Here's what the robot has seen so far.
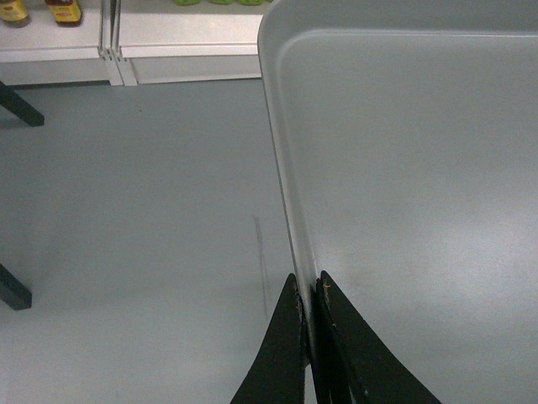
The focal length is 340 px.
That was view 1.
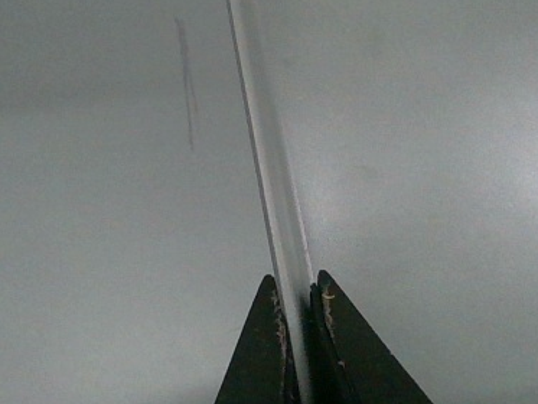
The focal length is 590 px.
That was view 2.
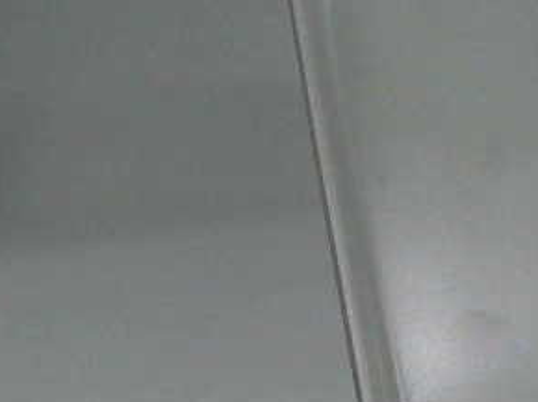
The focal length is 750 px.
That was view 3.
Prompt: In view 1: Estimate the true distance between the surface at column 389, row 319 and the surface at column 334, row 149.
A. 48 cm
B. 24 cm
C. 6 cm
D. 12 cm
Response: C. 6 cm

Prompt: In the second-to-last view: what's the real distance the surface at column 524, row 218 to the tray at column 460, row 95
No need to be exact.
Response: 3 cm

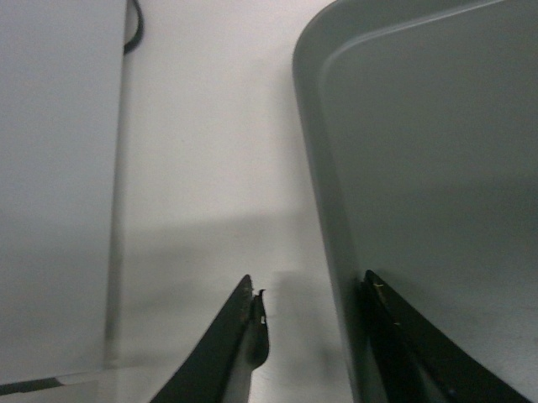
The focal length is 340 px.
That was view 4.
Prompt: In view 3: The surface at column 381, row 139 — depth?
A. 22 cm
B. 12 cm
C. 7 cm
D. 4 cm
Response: B. 12 cm

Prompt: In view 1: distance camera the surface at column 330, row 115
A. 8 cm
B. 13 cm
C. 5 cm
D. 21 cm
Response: B. 13 cm

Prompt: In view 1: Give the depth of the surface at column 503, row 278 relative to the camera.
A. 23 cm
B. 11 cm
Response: B. 11 cm

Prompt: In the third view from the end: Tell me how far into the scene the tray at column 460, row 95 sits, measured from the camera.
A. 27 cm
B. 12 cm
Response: B. 12 cm

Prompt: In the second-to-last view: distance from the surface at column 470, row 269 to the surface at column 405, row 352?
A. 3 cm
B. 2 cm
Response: B. 2 cm

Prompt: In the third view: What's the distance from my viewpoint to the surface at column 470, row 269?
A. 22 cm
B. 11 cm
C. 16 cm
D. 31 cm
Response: B. 11 cm

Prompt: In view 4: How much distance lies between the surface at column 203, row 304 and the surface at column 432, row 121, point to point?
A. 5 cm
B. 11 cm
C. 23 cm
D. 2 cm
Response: B. 11 cm

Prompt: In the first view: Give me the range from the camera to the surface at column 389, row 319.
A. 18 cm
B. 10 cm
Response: B. 10 cm

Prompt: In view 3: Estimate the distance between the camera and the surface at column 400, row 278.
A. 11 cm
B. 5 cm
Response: A. 11 cm

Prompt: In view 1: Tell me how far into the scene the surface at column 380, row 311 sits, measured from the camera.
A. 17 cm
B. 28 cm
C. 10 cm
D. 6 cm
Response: C. 10 cm

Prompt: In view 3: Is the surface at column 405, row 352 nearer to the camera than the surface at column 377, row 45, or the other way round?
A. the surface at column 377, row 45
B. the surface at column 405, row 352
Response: B. the surface at column 405, row 352

